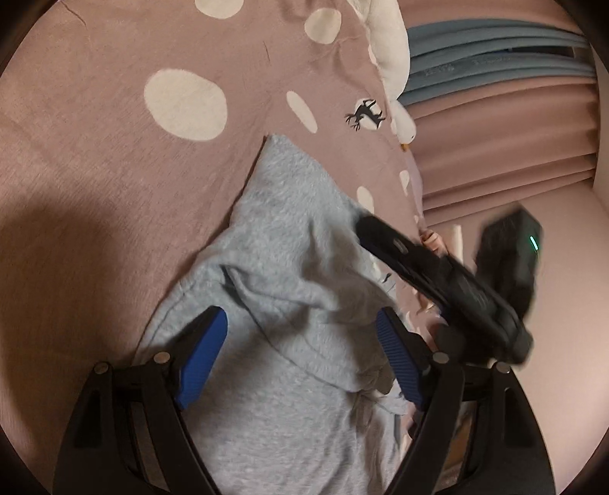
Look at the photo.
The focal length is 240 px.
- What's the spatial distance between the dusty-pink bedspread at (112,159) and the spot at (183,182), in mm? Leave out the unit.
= 42
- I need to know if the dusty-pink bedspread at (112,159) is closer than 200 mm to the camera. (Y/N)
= Y
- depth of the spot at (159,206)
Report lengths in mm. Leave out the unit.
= 95
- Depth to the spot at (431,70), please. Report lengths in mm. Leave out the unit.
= 761
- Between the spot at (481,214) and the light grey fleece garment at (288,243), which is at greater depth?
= spot at (481,214)
